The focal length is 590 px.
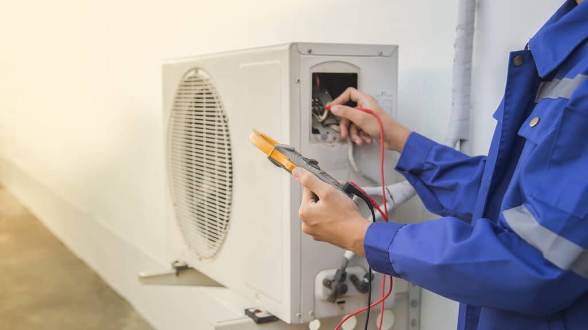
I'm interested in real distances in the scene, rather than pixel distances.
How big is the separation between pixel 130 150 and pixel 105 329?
0.89 metres

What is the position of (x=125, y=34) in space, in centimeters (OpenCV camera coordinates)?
(-86, -67, 303)

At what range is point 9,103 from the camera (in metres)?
5.61

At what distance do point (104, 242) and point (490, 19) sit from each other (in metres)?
2.83

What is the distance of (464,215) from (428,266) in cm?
41

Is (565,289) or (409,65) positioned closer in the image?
(565,289)

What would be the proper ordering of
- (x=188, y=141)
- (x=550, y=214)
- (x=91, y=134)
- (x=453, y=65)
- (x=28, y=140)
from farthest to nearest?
(x=28, y=140) > (x=91, y=134) > (x=188, y=141) > (x=453, y=65) > (x=550, y=214)

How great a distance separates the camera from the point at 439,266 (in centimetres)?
78

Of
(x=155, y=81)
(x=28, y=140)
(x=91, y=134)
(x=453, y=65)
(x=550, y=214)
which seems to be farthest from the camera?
(x=28, y=140)

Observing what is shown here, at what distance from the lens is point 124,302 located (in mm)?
3227

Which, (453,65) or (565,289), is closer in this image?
(565,289)

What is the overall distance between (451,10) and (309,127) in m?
0.46

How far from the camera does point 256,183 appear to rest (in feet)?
4.39

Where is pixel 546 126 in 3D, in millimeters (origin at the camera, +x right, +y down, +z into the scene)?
(323, -50, 757)

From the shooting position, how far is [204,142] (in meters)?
1.54

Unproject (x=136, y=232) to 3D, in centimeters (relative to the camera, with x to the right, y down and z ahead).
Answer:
(-81, 35, 304)

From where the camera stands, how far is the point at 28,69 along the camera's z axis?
4.99 meters

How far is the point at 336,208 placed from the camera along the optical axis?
36.7 inches

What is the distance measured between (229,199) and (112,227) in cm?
220

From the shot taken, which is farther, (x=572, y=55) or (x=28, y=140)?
(x=28, y=140)

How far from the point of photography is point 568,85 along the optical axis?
765 millimetres

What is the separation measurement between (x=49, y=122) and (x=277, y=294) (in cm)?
380

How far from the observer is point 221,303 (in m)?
2.18
